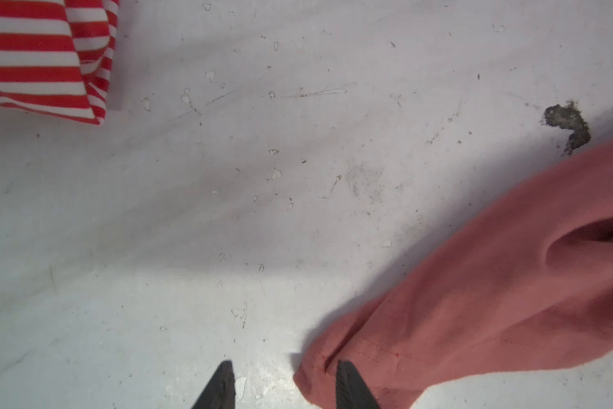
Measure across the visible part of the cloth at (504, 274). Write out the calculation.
Real size ≈ 8.7 cm
Edges: (478, 216), (546, 368)
Apparent size = √((546 - 478)² + (368 - 216)²) = 167 px
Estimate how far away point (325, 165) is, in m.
0.144
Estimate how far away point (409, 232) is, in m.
0.151
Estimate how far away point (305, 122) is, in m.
0.142
